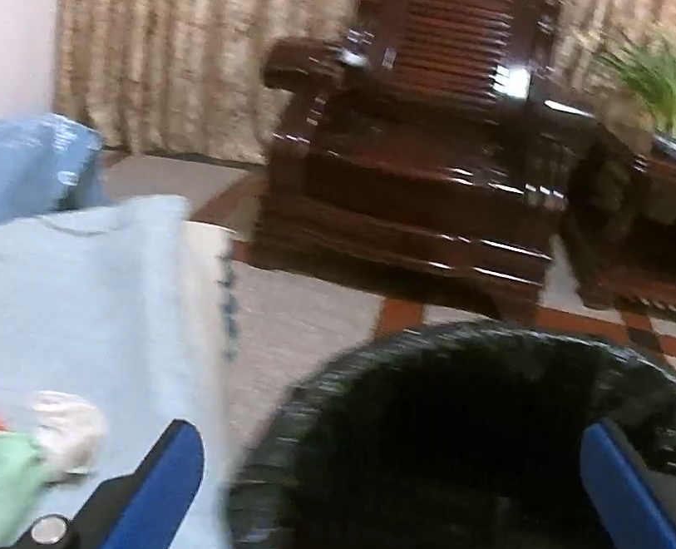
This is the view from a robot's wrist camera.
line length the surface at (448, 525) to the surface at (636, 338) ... 4.0 ft
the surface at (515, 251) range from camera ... 4.0 ft
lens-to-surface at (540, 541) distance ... 1.2 ft
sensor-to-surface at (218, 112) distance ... 7.1 ft
